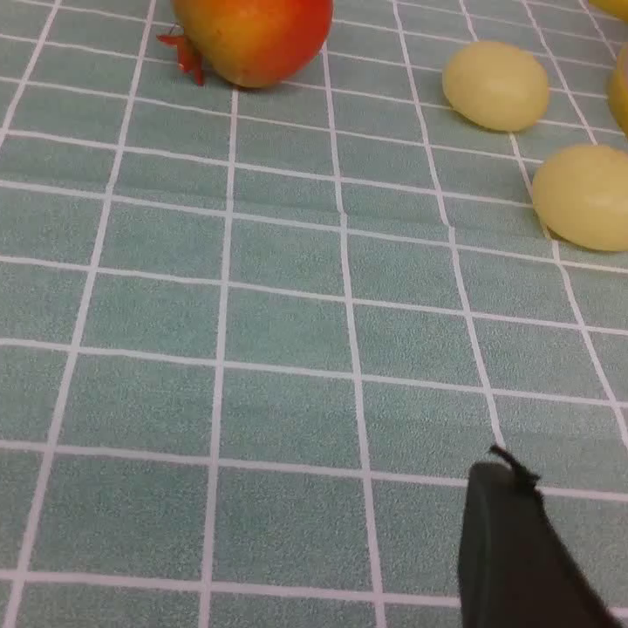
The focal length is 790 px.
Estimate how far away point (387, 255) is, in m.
0.33
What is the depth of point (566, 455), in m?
0.27
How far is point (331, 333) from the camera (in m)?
0.29
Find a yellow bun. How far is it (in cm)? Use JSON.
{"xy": [496, 81], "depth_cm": 39.0}
